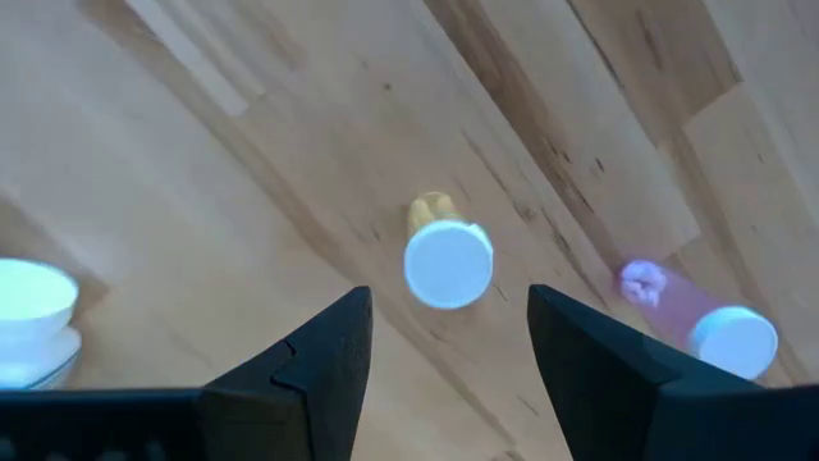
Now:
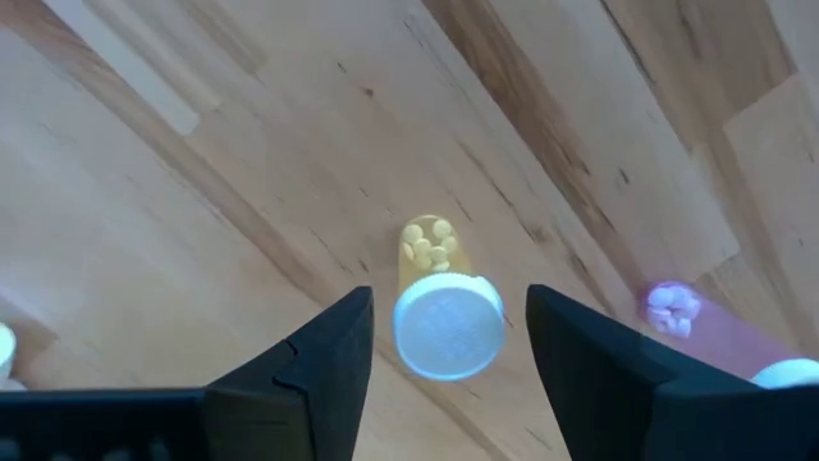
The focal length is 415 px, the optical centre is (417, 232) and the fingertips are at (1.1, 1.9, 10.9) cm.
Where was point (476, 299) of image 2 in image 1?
[469, 241]
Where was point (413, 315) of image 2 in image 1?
[421, 251]
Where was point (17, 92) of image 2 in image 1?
[98, 78]
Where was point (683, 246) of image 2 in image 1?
[652, 228]
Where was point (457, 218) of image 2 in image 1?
[458, 197]
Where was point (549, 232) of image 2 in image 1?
[536, 212]
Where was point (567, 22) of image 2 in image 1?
[552, 36]
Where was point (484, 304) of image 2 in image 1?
[479, 244]
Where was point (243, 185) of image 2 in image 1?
[280, 162]
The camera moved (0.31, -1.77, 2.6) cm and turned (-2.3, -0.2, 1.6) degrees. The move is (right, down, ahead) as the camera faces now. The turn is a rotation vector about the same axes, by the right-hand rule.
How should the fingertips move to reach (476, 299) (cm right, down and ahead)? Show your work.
In image 1: (469, 241)
Lens distortion: small
With the camera's turn undone = (469, 241) rotated by (2.3, 0.2, -1.6) degrees = (470, 223)
Disparity in y = 223 - 299 = -76 px
Pixels from centre = 223 - 232 = -9 px
Depth = (focal length * move down - pixels from centre * move ahead) / disparity = (415 * (-1.77) - (-9) * 2.6) / (-76) = (-734.55 - (-23.4)) / (-76) = -711.15 / (-76) = 9.4 cm
Right of the camera = (x - centre x) * depth / focal length = (476 - 417) * 9.4 / 415 = 1.3 cm
Down from the camera = (y - centre y) * depth / focal length = (299 - 232) * 9.4 / 415 = 1.5 cm
From the fingertips = (right, down, depth) - fingertips = (1.3, 1.5, 9.4) - (1.1, 1.9, 10.9) = (0.2, -0.4, -1.5) cm
Between the fingers? yes
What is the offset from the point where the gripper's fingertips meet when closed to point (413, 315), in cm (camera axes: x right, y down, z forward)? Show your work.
In image 1: (421, 251)
Lens distortion: small
With the camera's turn undone = (421, 251) rotated by (2.3, 0.2, -1.6) degrees = (423, 234)
Disparity in y = 234 - 315 = -81 px
Pixels from centre = 234 - 232 = 2 px
Depth = (focal length * move down - pixels from centre * move ahead) / disparity = (415 * (-1.77) - 2 * 2.6) / (-81) = (-734.55 - 5.2) / (-81) = -739.75 / (-81) = 9.1 cm
Right of the camera = (x - centre x) * depth / focal length = (413 - 417) * 9.1 / 415 = -0.1 cm
Down from the camera = (y - centre y) * depth / focal length = (315 - 232) * 9.1 / 415 = 1.8 cm
From the fingertips = (right, down, depth) - fingertips = (-0.1, 1.8, 9.1) - (1.1, 1.9, 10.9) = (-1.2, -0.1, -1.8) cm
Between the fingers? yes
